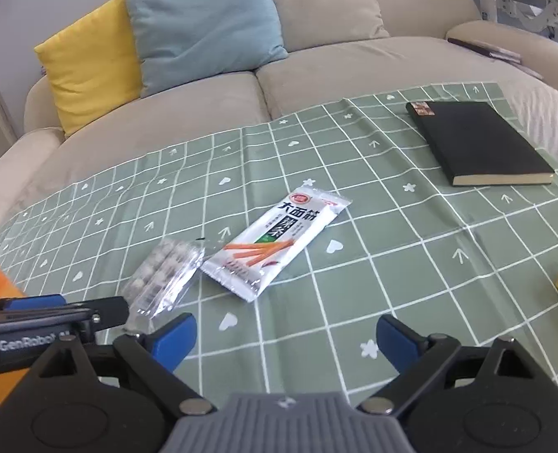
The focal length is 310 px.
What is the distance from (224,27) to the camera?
2.385 feet

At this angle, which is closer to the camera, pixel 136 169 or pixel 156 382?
pixel 156 382

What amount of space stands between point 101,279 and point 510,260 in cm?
39.4

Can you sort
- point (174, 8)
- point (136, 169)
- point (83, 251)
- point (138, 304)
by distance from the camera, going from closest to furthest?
point (138, 304) < point (83, 251) < point (136, 169) < point (174, 8)

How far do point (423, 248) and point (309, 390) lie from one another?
0.470ft

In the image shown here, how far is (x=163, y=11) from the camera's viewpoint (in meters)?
0.703

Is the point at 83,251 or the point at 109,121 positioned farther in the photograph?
the point at 109,121

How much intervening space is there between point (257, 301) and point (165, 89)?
0.796 m

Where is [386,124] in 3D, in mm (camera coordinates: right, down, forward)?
(149, -144, 399)

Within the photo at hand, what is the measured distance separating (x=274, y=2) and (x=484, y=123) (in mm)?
737

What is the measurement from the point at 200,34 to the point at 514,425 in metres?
0.946

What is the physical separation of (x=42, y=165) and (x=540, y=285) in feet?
3.541

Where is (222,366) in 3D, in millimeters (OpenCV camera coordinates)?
(-40, 97, 197)

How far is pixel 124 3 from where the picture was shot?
2.314 ft

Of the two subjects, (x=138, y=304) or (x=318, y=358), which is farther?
(x=138, y=304)

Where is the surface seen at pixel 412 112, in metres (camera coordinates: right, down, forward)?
(0.193, -0.170, 0.401)

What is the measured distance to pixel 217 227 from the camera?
0.310 metres

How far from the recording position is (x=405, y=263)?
22.7 centimetres

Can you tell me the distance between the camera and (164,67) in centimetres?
77.1

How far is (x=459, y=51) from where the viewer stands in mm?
624

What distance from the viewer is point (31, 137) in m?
0.848

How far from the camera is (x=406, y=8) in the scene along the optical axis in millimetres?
855

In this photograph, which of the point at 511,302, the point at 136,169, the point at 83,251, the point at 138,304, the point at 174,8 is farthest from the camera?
the point at 174,8
